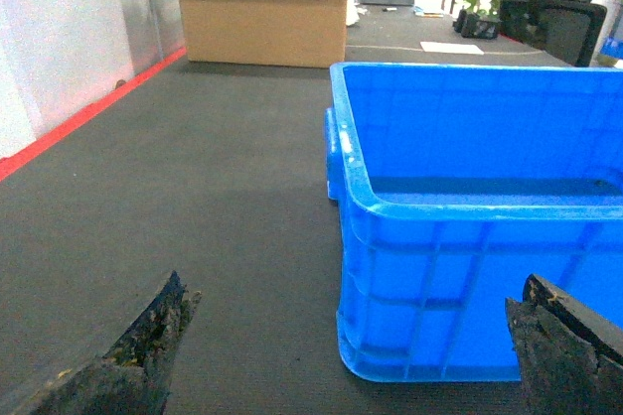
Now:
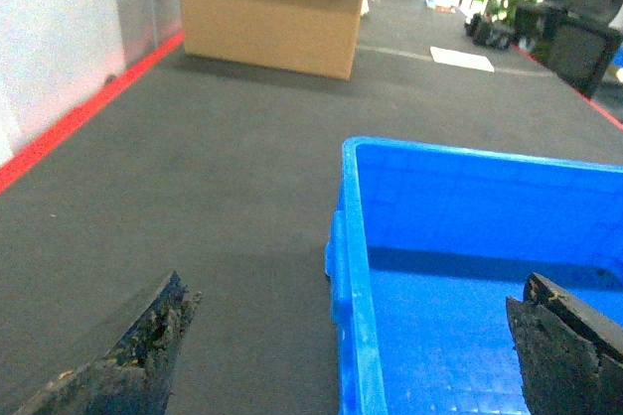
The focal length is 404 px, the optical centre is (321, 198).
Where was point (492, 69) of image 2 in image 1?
[481, 52]
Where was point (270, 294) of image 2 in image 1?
[277, 217]
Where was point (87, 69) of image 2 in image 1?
[99, 70]
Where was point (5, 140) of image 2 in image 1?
[28, 126]
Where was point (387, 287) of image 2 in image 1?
hidden
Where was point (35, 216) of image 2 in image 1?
[57, 177]
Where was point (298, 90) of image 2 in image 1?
[295, 78]
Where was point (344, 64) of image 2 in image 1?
[337, 52]
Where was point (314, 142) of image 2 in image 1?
[312, 113]
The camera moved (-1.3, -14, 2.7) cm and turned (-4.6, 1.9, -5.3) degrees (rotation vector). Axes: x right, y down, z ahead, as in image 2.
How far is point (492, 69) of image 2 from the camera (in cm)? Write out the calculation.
Match in image 1: (481, 52)
Lens distortion: small
With the camera's turn undone = (481, 52) rotated by (4.6, -1.9, 5.3) degrees = (485, 32)
Disparity in y = 32 - 69 = -37 px
Pixels from centre = 32 - 198 = -166 px
Depth = (focal length · move down - pixels from centre · move ahead) / disparity = (404 · (-14) - (-166) · 2.7) / (-37) = (-5656 - (-448.2)) / (-37) = -5207.8 / (-37) = 140.8 cm
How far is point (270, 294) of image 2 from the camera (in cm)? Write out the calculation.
Match in image 1: (277, 217)
Lens distortion: small
With the camera's turn undone = (277, 217) rotated by (4.6, -1.9, 5.3) degrees = (263, 180)
Disparity in y = 180 - 294 = -114 px
Pixels from centre = 180 - 198 = -18 px
Depth = (focal length · move down - pixels from centre · move ahead) / disparity = (404 · (-14) - (-18) · 2.7) / (-114) = (-5656 - (-48.6)) / (-114) = -5607.4 / (-114) = 49.2 cm
